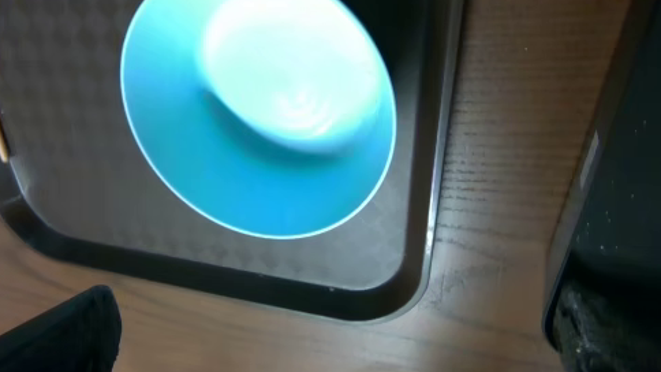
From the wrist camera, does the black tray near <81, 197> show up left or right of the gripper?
left
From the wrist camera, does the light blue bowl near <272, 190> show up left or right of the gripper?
left
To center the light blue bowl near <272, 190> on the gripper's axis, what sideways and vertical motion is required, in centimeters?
left: 2.9 cm; down: 3.6 cm
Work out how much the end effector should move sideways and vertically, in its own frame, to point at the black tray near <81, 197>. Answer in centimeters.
left: 16.9 cm; down: 7.6 cm
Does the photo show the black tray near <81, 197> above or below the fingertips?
above
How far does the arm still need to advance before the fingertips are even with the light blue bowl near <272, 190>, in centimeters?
12.7 cm
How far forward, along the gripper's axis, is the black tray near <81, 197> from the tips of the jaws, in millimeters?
189 mm
